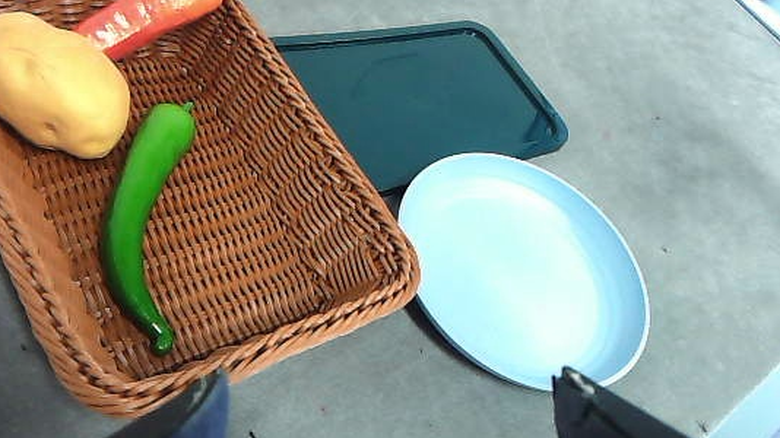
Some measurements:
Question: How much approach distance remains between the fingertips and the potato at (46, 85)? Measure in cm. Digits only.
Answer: 24.6

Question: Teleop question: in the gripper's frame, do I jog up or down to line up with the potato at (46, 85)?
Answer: up

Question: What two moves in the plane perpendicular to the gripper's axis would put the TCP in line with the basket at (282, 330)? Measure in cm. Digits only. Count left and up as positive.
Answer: (5.5, -7.8)

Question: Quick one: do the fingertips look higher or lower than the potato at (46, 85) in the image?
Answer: Lower.

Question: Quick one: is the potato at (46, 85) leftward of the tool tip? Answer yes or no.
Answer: Yes.

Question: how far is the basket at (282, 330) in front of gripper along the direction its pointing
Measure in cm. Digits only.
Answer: 18.2

